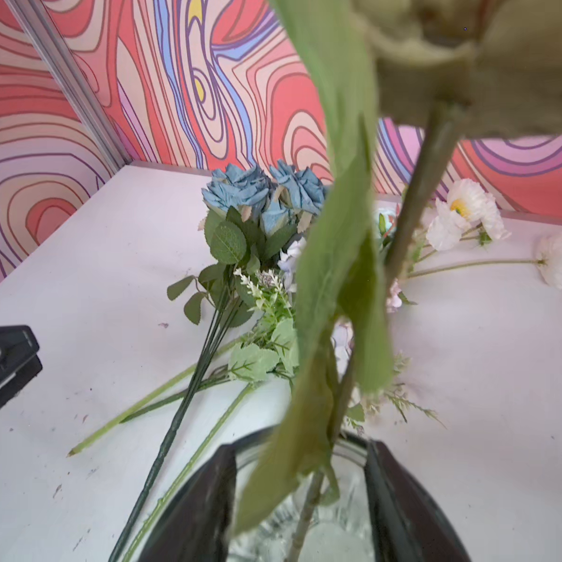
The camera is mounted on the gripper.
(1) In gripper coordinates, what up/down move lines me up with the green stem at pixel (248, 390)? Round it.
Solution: Down: 0.17 meters
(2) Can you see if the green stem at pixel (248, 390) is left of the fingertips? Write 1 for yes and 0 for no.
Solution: 1
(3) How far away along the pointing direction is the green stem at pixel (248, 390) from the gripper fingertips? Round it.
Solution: Approx. 0.19 meters
